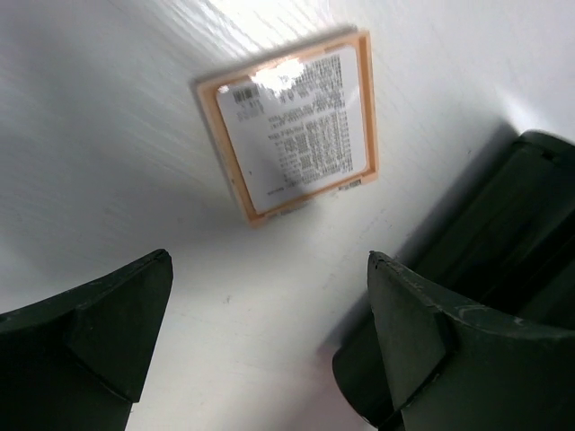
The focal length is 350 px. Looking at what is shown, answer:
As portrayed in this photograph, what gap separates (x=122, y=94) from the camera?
5.04 inches

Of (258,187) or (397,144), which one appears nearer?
(258,187)

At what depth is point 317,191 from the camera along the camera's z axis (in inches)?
6.66

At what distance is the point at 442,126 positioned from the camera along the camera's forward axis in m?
0.186

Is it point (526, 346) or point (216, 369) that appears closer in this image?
point (526, 346)

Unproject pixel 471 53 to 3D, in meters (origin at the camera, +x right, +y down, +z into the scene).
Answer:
(0.092, -0.080, 0.168)

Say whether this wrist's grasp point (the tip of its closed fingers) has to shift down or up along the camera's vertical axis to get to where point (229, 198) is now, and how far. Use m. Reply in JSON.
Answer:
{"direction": "up", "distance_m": 0.026}

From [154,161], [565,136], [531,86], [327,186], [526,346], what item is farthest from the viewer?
[565,136]

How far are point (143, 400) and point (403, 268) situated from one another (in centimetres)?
19.8

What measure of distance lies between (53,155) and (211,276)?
93 mm

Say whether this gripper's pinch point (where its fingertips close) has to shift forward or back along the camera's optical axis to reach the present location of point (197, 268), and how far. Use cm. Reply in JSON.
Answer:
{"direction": "forward", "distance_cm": 3.4}

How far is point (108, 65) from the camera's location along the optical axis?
0.399ft

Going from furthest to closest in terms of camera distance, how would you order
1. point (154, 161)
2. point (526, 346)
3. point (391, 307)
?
1. point (154, 161)
2. point (391, 307)
3. point (526, 346)

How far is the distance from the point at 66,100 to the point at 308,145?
0.094 m

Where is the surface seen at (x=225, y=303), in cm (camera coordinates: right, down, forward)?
(-3.2, 4.9, 20.4)

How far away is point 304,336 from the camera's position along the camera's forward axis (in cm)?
24.7

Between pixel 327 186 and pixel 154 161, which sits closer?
pixel 154 161

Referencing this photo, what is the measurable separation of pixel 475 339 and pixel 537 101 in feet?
0.637

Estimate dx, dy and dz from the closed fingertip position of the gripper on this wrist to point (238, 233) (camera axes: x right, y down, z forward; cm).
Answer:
(-1.6, -1.0, 3.0)

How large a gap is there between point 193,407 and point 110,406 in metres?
0.174

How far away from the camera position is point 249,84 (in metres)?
0.133

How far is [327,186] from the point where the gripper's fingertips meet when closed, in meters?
0.047

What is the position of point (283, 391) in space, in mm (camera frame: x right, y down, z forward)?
(2, 136, 278)

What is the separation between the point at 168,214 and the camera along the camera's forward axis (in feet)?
0.528

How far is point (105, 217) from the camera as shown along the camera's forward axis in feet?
0.498

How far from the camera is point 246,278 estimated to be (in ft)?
0.652
